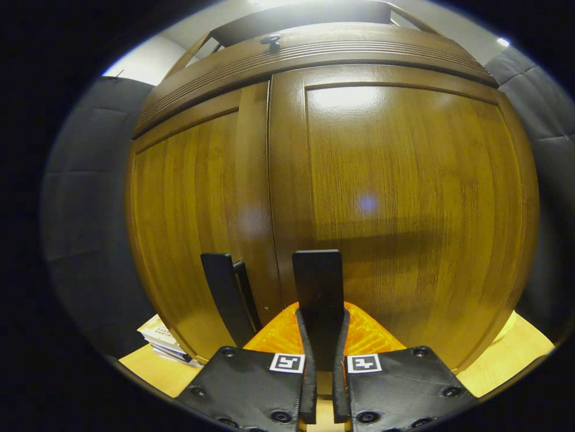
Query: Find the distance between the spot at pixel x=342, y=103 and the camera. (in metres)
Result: 0.126 metres
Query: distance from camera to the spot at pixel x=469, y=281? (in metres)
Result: 0.102 metres
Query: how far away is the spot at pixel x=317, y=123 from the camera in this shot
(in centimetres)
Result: 13.4 centimetres
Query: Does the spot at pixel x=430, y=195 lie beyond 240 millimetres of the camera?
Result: no
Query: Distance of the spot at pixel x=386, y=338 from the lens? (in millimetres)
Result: 70 millimetres
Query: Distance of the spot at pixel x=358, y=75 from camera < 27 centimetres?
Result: yes
